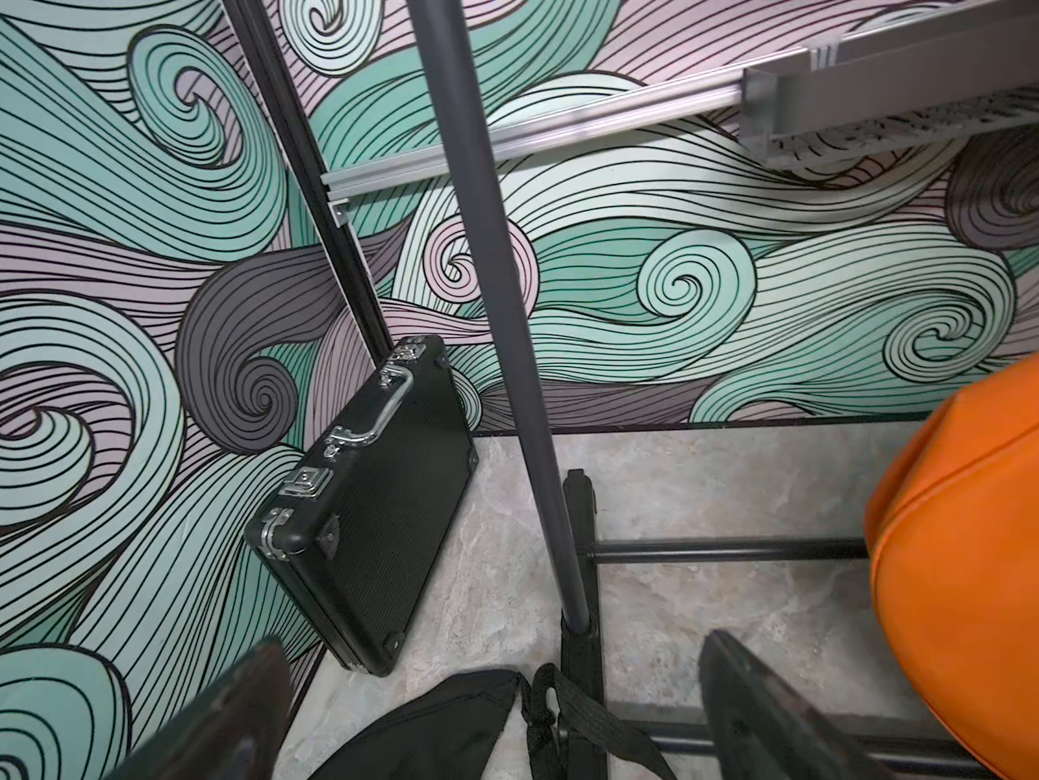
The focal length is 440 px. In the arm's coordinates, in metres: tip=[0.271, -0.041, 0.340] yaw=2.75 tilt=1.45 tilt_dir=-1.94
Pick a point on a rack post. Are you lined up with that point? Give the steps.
Rack post: pixel (504, 304)
Where the gripper would land if lowered vertically: below the picture
Error right in the picture: about 0.006 m
Error up in the picture: about 0.170 m
Picture right, in the arm's axes = (cos(yaw), sin(yaw)) = (cos(2.75), sin(2.75)) = (-0.924, 0.382)
Picture up, in the arm's axes = (-sin(yaw), cos(yaw)) = (-0.382, -0.924)
Move = error right * picture right + error up * picture up = 0.006 * (-0.924, 0.382) + 0.170 * (-0.382, -0.924) = (-0.070, -0.155) m
Target = tip + move = (0.271, -0.041) + (-0.070, -0.155) = (0.201, -0.196) m
Length of the move = sqrt((-0.070)^2 + (-0.155)^2) = 0.170 m
Lined up (within 0.02 m)? 0.170 >= 0.02, so no
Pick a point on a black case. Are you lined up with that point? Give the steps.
Black case: pixel (377, 500)
Where the gripper would land if lowered vertically: below the picture
Error right in the picture: about -0.150 m
Error up in the picture: about 0.241 m
Picture right, in the arm's axes = (cos(yaw), sin(yaw)) = (cos(2.75), sin(2.75)) = (-0.924, 0.382)
Picture up, in the arm's axes = (-sin(yaw), cos(yaw)) = (-0.382, -0.924)
Move = error right * picture right + error up * picture up = -0.150 * (-0.924, 0.382) + 0.241 * (-0.382, -0.924) = (0.047, -0.280) m
Target = tip + move = (0.271, -0.041) + (0.047, -0.280) = (0.318, -0.321) m
Length of the move = sqrt(0.047^2 + (-0.280)^2) = 0.284 m
Lined up (within 0.02 m)? 0.284 >= 0.02, so no
